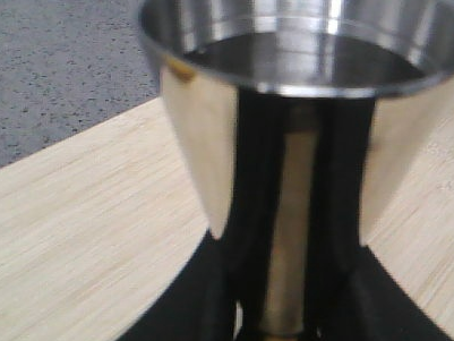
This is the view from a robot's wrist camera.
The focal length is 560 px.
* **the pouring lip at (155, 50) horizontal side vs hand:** left
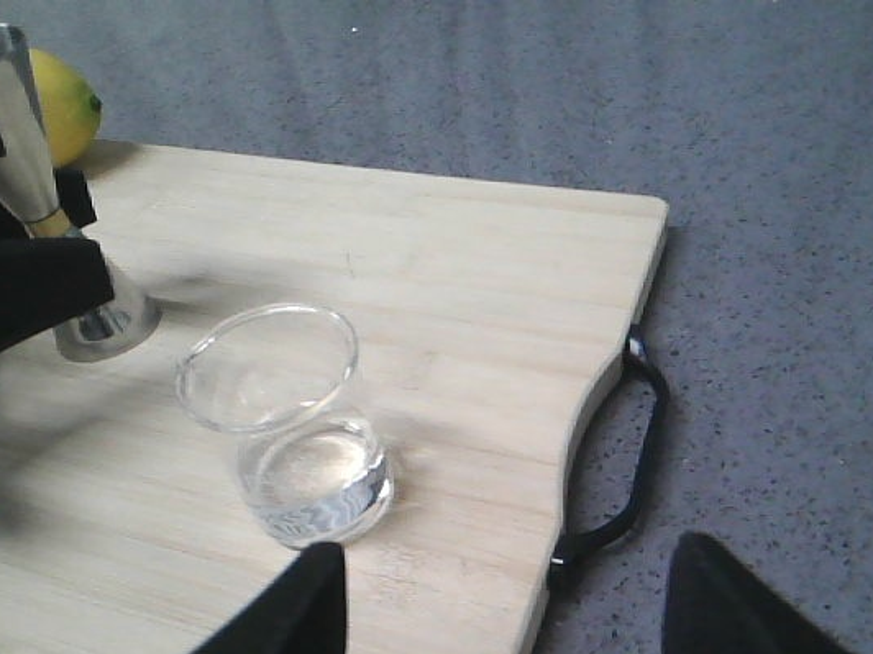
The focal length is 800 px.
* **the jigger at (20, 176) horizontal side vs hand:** left
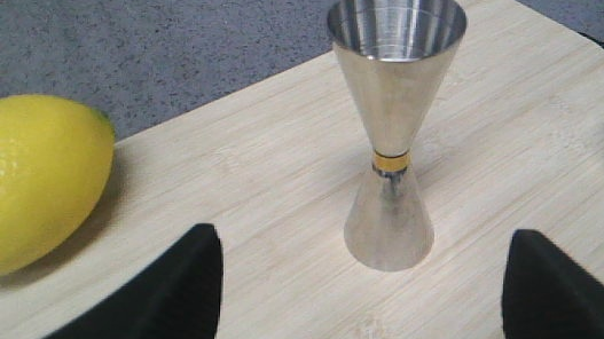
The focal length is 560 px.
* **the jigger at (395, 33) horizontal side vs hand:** right
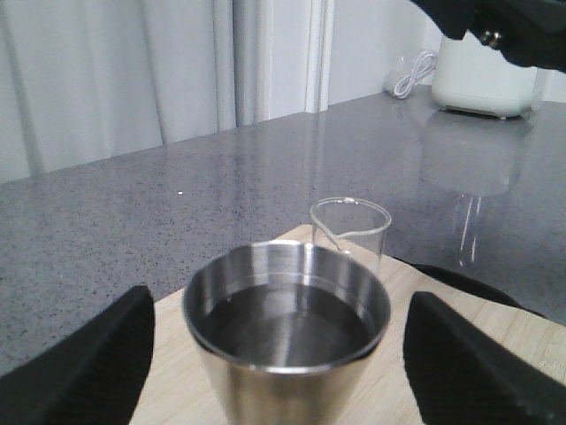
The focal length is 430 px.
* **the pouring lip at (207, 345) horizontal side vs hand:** left
